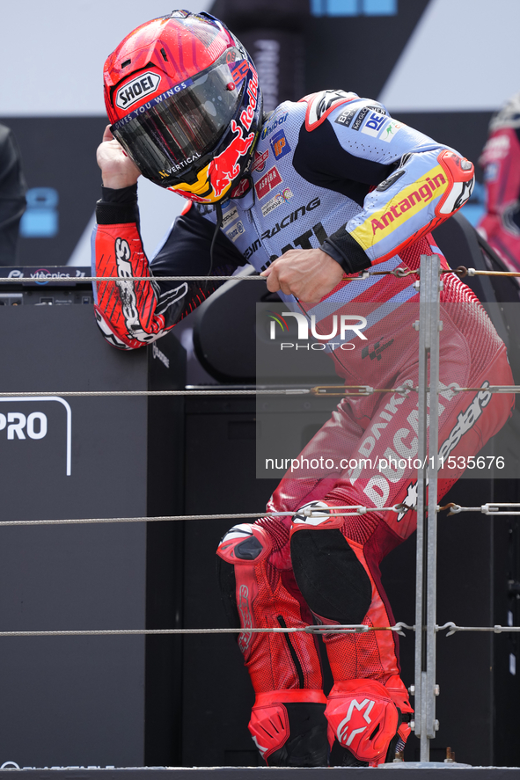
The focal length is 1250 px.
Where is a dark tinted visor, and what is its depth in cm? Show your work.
Location: (183, 120)
Opposite edges: (134, 161), (246, 64)
Span in the image = √((246 − 134)² + (161 − 64)²) = 148 px
Actual span ≈ 23.8 cm
Depth = focal length × actual span / span in the image = 1250 × 23.8 / 148 = 201.0 cm
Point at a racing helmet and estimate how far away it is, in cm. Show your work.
Location: (184, 104)
Opposite edges: (159, 18), (214, 202)
Span in the image = √((214 − 159)² + (202 − 18)²) = 192 px
Actual span ≈ 31.0 cm
Depth = focal length × actual span / span in the image = 1250 × 31.0 / 192 = 201.8 cm
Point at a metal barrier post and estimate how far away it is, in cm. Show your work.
Location: (428, 515)
Opposite edges: (425, 758), (428, 258)
Span in the image = √((428 − 425)² + (758 − 258)²) = 500 px
Actual span ≈ 70.7 cm
Depth = focal length × actual span / span in the image = 1250 × 70.7 / 500 = 176.8 cm
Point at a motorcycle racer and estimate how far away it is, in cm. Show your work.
Location: (304, 254)
Opposite edges: (209, 17), (378, 761)
Span in the image = √((378 − 209)² + (761 − 17)²) = 763 px
Actual span ≈ 122.0 cm
Depth = focal length × actual span / span in the image = 1250 × 122.0 / 763 = 199.9 cm
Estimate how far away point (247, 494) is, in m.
2.37
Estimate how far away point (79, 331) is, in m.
2.02
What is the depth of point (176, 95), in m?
1.98
